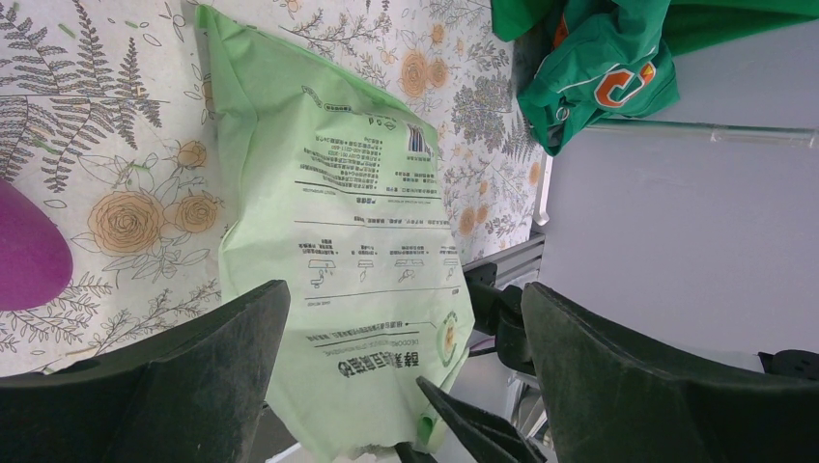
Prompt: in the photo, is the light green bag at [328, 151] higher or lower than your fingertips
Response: Higher.

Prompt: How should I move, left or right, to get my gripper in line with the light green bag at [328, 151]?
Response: Left!

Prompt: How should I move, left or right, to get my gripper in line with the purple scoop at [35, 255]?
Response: Left!

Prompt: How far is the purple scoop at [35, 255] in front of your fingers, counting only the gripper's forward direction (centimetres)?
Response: Roughly 4.2 cm.

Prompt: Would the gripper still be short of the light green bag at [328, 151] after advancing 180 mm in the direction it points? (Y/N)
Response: N

